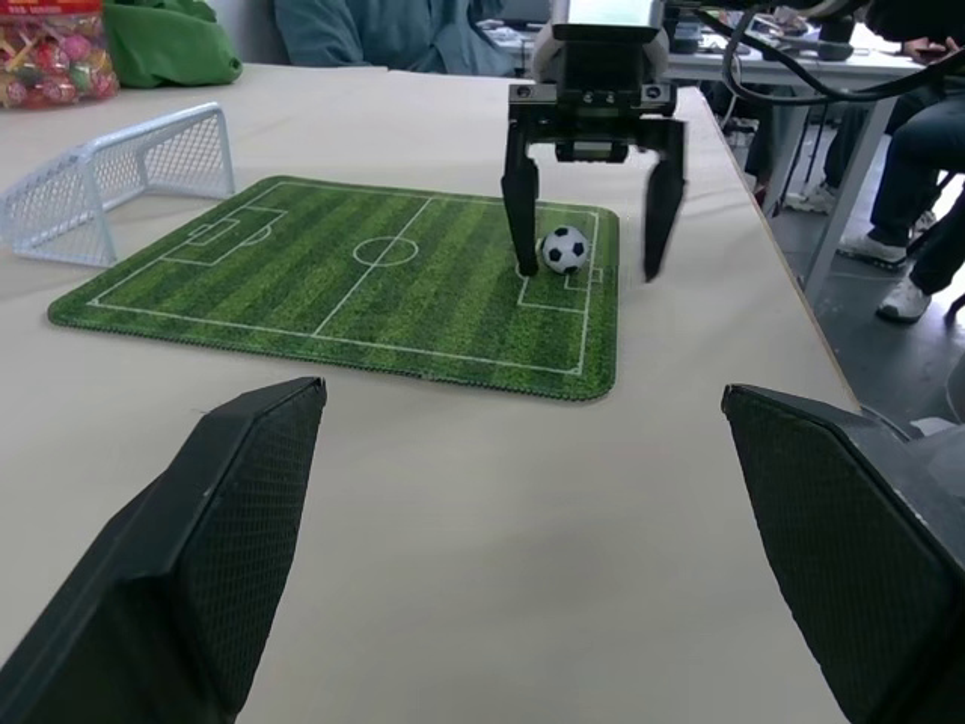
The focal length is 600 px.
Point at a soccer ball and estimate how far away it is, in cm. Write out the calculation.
Location: (564, 245)
Opposite edges: (542, 250), (588, 250)
Size in pixels = 588 - 542 = 46 px
Physical size ≈ 2.3 cm
Distance = focal length × physical size / size in pixels = 600 × 2.3 / 46 = 30.0 cm
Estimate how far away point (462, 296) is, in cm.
27.1
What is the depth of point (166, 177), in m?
0.392
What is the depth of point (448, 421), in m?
0.201
